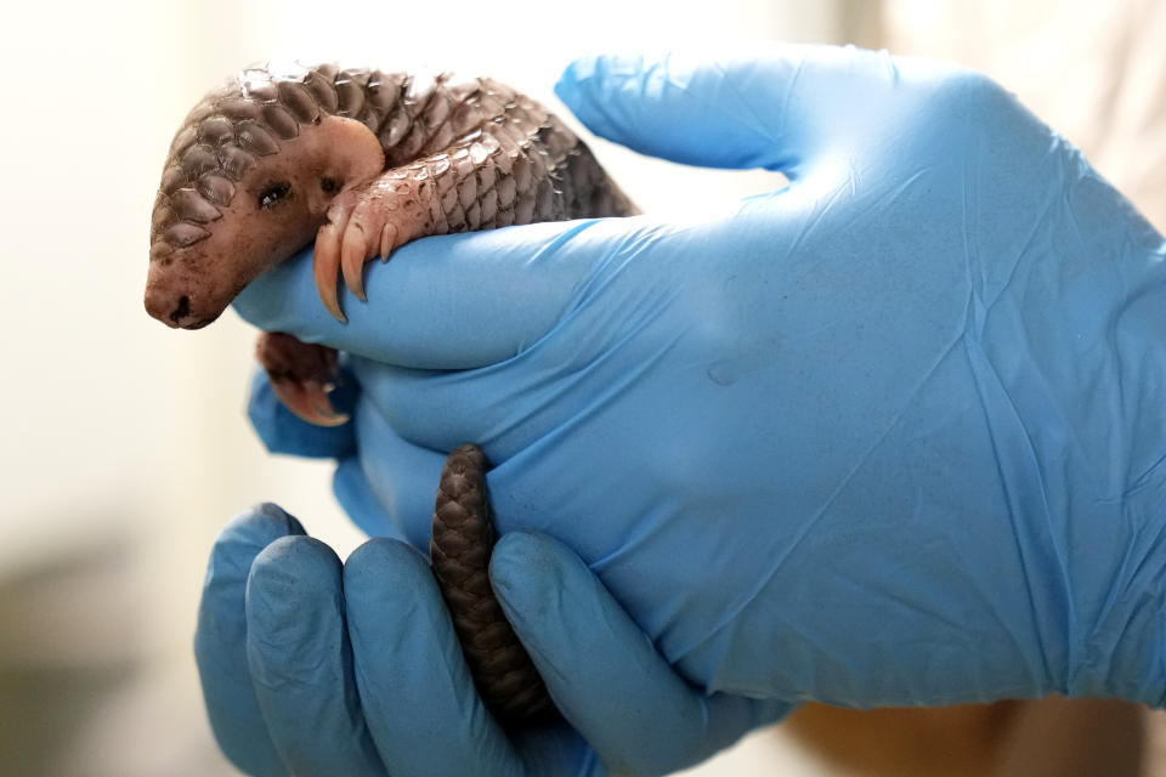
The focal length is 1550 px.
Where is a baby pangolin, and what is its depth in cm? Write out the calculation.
Pixel: (360, 215)
Edges: (296, 64), (535, 715)
Size in pixels = √((535 − 296)² + (715 − 64)²) = 693 px
True size ≈ 12.0 cm
Depth = focal length × true size / size in pixels = 1550 × 12.0 / 693 = 26.8 cm
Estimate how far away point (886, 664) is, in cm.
26.7
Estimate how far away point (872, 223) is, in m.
0.26
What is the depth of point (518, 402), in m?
0.27
